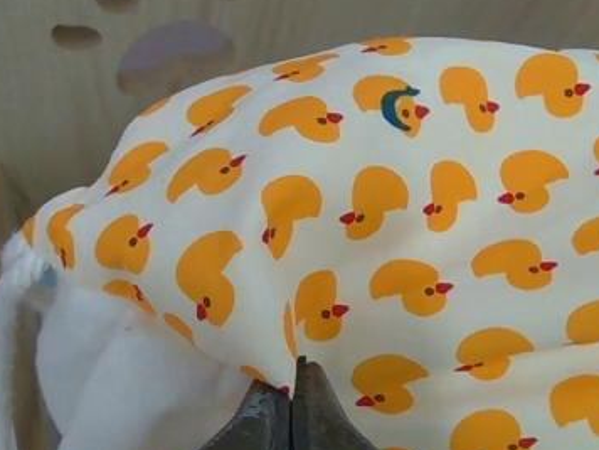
The camera sees the spot at <147, 101> at a depth of 318 millimetres.
The vector from the spot at <127, 304> to the spot at <302, 267> has a length of 37 millimetres.
The camera is separated from the spot at <204, 56> by 311 millimetres.
The spot at <317, 391> and the spot at <204, 56> sit about 219 millimetres from each other.
Comparing how far the spot at <116, 342> and the spot at <317, 391> are from the camera, the nearer is the spot at <317, 391>.
Judging by eye, the spot at <302, 267> is 147 millimetres from the camera.
